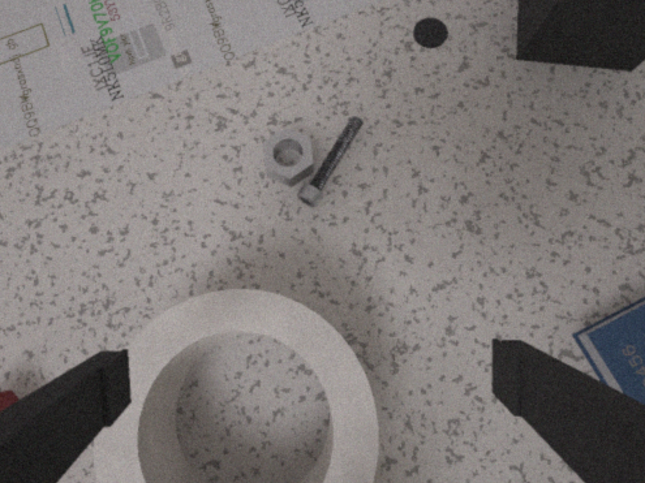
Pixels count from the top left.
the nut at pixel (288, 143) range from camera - 243 mm
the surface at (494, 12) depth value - 272 mm
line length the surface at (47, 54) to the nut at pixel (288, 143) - 162 mm
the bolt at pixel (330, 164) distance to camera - 238 mm
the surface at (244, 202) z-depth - 243 mm
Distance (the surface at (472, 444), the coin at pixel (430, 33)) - 225 mm
